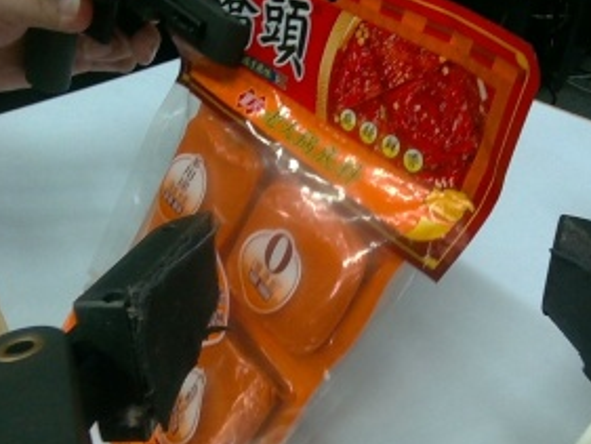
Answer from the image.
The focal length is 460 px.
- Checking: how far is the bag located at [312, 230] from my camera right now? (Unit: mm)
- 186 millimetres.
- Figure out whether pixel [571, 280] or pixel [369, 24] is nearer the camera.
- Pixel [571, 280].
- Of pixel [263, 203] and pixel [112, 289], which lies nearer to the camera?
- Pixel [112, 289].
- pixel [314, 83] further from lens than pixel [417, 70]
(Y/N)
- Y.
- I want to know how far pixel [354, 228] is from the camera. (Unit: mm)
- 177 millimetres.
